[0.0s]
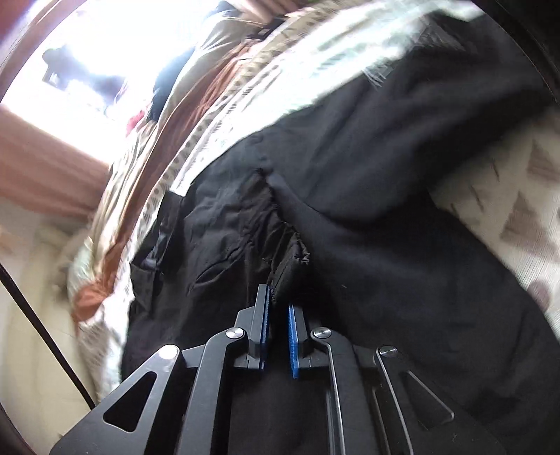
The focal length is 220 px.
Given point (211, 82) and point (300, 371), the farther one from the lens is point (211, 82).
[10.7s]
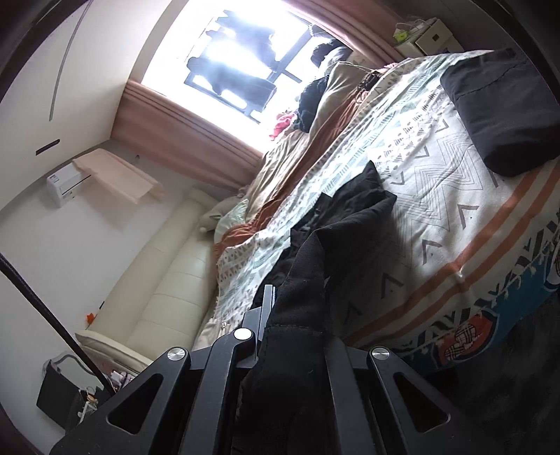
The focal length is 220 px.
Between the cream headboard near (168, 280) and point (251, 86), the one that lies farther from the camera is point (251, 86).
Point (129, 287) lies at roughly 115.0 centimetres from the camera.
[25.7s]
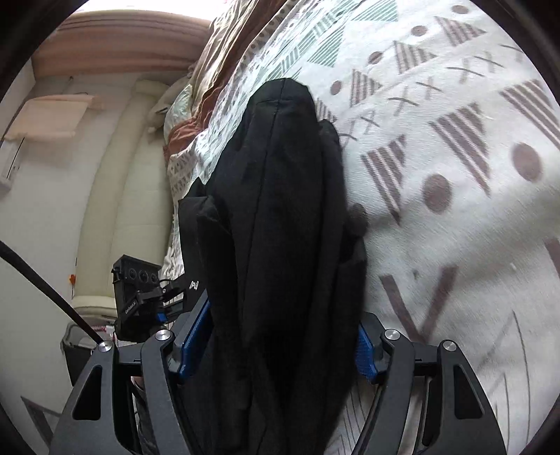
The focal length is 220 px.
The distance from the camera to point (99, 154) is 99.2 centimetres.
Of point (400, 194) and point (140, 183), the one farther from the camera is point (140, 183).
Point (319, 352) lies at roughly 9.8 centimetres from the camera.
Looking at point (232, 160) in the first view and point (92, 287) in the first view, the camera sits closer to point (232, 160) in the first view.
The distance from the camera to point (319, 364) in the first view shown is 6.3 centimetres.
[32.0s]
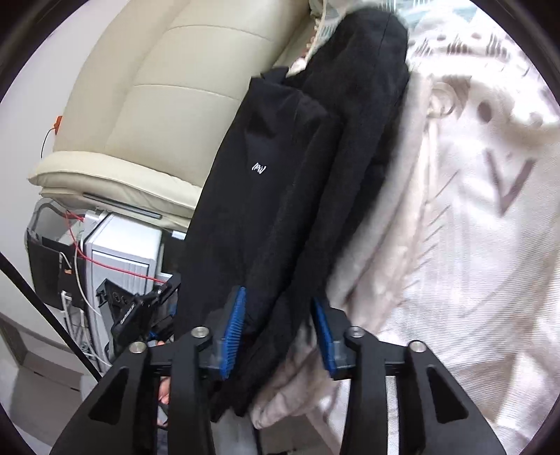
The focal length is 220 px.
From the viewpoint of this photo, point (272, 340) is 11.6 centimetres away.
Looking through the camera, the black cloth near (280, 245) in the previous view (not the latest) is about 9.7 centimetres away.
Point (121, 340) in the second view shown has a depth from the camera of 90.2 centimetres.
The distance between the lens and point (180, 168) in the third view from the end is 203.0 centimetres.
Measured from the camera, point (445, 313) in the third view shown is 6.8 centimetres away.
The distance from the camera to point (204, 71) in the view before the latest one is 78.3 centimetres.
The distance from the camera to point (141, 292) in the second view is 117.4 centimetres.
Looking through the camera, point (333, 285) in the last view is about 11.2 centimetres away.
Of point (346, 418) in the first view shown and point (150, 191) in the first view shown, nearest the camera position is point (346, 418) in the first view shown.
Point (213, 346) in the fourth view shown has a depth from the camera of 7.0 centimetres.
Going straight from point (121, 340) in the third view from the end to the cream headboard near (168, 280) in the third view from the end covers 52.9 centimetres.
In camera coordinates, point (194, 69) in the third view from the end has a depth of 178.6 centimetres.
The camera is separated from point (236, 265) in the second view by 128.3 centimetres.
